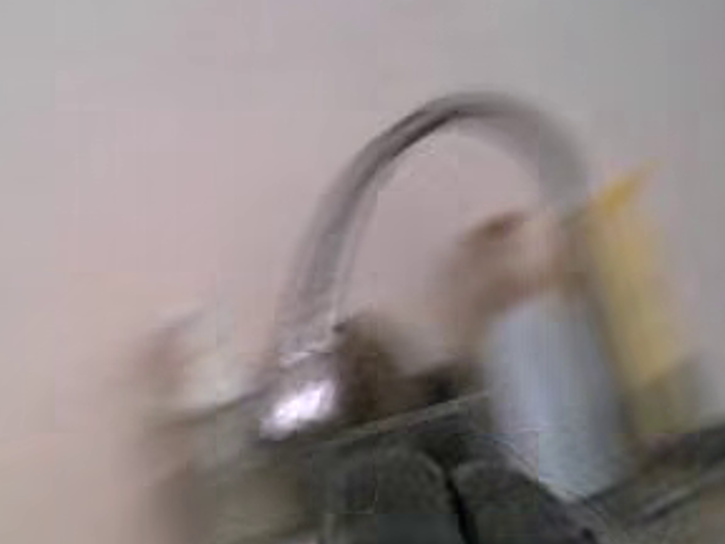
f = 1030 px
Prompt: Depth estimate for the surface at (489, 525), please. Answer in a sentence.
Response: The camera is 3.0 inches from the surface at (489, 525).

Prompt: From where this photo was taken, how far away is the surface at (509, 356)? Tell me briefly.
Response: 23.3 inches, roughly.

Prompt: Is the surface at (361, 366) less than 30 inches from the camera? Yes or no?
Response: yes

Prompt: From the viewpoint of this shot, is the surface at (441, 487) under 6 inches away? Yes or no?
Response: yes

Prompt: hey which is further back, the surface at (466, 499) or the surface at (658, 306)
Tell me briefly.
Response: Looks like the surface at (658, 306).

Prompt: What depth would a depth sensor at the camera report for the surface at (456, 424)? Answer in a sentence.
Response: It's 22.8 inches away.

